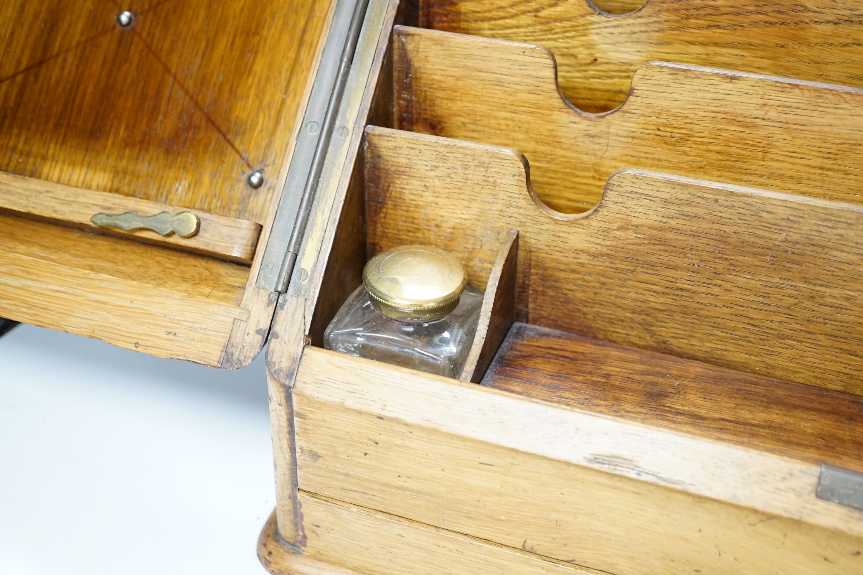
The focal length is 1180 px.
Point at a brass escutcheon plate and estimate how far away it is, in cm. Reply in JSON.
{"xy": [151, 222], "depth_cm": 48.9}
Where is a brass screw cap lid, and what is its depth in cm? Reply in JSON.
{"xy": [414, 283], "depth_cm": 44.7}
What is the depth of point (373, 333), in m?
0.456
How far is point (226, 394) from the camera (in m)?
0.560
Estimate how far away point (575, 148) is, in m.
0.483
